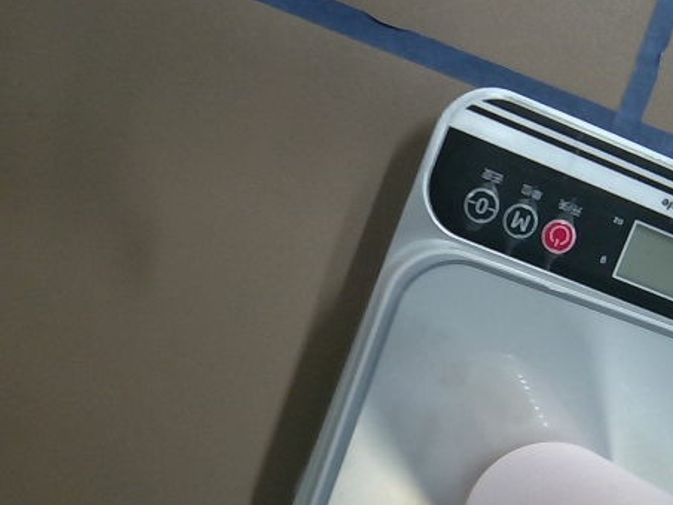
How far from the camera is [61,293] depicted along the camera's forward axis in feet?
0.809

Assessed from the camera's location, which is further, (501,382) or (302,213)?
(302,213)

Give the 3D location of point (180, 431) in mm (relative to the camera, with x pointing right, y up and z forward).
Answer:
(-56, -65, 253)

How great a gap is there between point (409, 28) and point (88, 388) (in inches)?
6.68

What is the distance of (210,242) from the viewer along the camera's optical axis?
24.6 centimetres

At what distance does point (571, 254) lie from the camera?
236mm

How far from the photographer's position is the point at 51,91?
23.9cm

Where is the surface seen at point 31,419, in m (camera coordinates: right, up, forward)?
(-0.108, -0.059, 0.251)

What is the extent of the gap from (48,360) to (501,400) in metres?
0.158

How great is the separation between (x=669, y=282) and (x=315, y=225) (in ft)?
0.417

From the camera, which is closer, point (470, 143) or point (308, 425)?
point (470, 143)

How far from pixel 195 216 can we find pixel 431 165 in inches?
3.30

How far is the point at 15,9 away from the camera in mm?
236

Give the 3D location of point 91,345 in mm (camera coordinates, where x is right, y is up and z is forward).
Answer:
(-86, -33, 249)

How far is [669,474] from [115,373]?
19.8 cm

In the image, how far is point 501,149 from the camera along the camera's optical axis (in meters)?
0.231

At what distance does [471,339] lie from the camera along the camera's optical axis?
0.737ft

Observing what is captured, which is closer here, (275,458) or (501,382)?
(501,382)

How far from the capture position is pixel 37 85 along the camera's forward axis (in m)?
0.239

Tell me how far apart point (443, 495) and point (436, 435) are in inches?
0.83

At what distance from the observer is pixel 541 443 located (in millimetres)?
228
